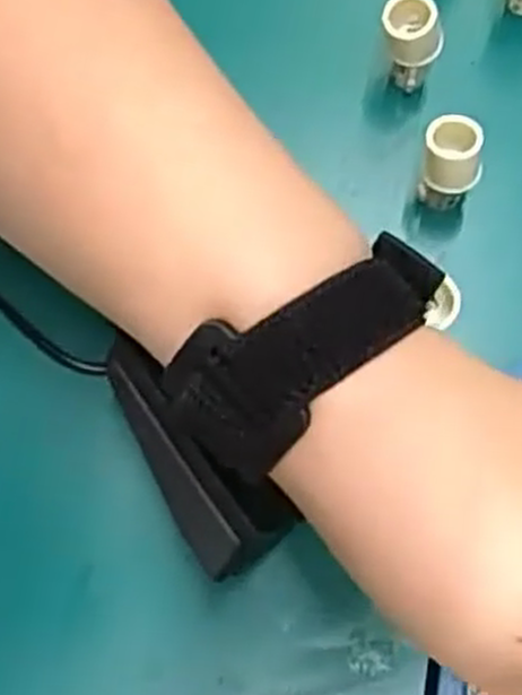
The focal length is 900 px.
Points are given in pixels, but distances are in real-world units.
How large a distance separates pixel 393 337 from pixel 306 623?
122 mm

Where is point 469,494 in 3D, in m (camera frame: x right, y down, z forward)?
(0.048, 0.033, 0.209)

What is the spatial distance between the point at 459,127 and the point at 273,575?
0.519ft

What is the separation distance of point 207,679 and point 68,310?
128 millimetres

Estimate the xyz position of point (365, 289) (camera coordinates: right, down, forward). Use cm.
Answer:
(2.6, -1.4, 22.1)

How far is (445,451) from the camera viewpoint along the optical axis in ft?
0.693

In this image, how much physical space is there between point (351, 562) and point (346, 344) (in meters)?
0.052

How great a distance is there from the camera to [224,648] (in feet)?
1.011

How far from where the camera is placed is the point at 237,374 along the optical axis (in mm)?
212

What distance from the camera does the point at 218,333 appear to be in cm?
21.3

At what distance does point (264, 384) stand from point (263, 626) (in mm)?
124

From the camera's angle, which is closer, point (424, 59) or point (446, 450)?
point (446, 450)

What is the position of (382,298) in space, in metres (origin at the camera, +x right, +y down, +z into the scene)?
(0.030, -0.012, 0.224)

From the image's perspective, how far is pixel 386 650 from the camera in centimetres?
29.4

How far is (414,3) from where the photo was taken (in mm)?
297

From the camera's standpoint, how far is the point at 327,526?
0.219 m

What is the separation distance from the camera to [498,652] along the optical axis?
213mm

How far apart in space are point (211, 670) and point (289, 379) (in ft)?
0.461

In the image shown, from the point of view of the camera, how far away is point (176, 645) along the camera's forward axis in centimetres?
31.2
